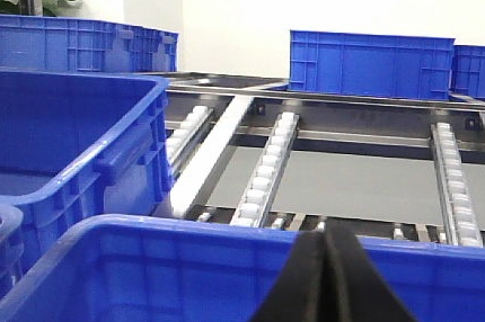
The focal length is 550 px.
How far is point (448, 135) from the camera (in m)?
1.04
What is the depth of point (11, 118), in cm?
80.4
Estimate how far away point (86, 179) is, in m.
0.55
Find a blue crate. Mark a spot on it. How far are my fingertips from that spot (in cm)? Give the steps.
Where the fingertips would meet: at (328, 271), depth: about 11.7 cm
Blue crate: at (334, 63), depth: about 149.3 cm
Forward = object depth - fingertip depth = 149.3 - 11.7 = 137.6 cm
Right of the fingertips: about 5.1 cm
Down from the fingertips: about -18.1 cm
Total distance = sqrt(forward^2 + right^2 + down^2) = sqrt(137.6^2 + 5.1^2 + (-18.1)^2) = 138.9 cm
